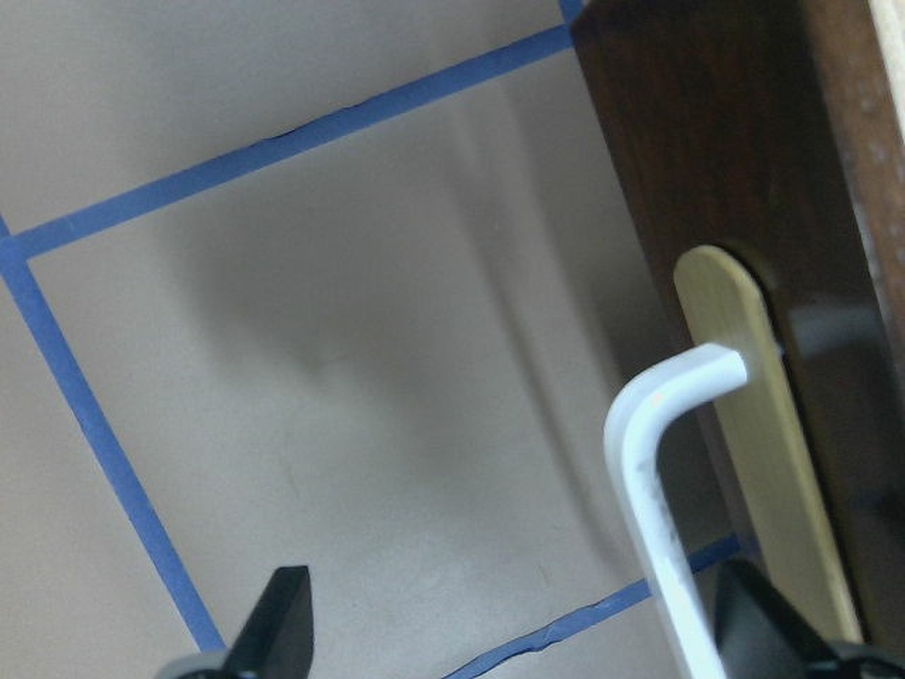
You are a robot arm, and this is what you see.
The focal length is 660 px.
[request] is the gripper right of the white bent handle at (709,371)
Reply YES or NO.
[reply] NO.
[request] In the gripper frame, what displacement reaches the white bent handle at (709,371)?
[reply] 51 mm right, 49 mm up and 12 mm forward.
